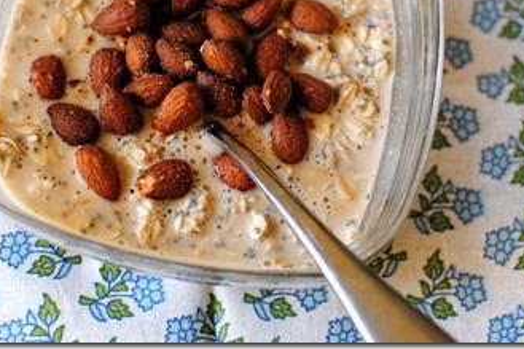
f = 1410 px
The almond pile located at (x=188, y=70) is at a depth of 19.3 in.
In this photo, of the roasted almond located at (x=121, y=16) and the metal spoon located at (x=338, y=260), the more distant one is the roasted almond.
